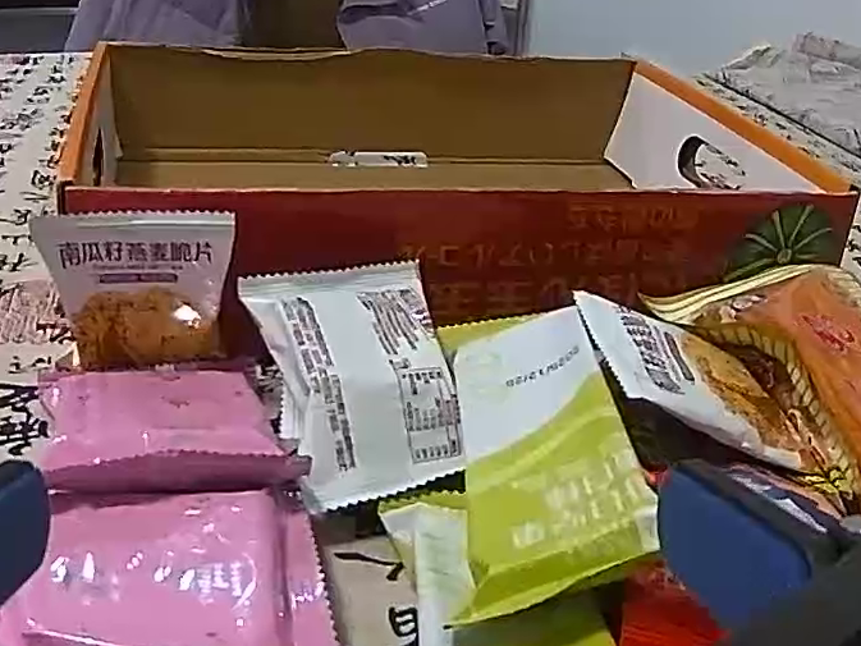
(1) Is the white packet at (x=374, y=412) slimmer than 3 cm? Write 1 for yes and 0 for no.
Solution: 0
(2) To get the white packet at (x=374, y=412) over to the box at (x=580, y=216), would it have to go right or left in the image?
Solution: right
(3) Compared with the box at (x=580, y=216), is the pink packet at (x=124, y=430) on the right or the left in the picture?
Solution: left
